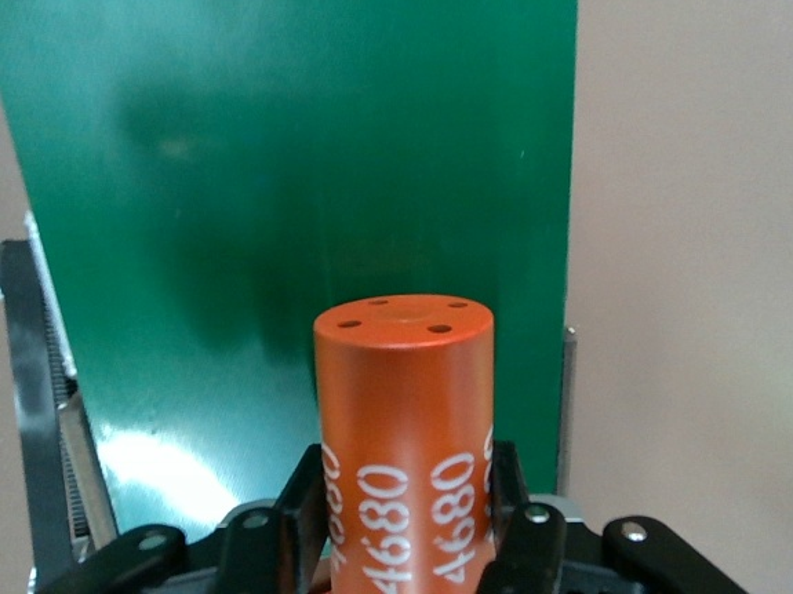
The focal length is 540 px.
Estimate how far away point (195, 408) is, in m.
0.159
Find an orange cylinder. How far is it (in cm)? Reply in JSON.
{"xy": [403, 360], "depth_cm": 11.3}
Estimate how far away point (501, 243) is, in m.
0.167
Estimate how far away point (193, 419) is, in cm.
16.0
